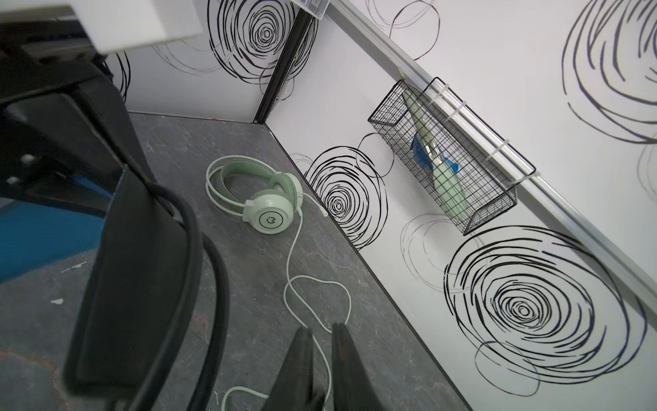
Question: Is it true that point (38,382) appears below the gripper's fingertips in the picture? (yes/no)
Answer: yes

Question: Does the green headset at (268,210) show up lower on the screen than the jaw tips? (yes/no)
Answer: no

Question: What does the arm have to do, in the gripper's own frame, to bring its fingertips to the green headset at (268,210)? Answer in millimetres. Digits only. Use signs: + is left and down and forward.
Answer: (+106, +140, +362)

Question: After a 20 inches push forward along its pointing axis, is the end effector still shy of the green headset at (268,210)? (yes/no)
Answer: no

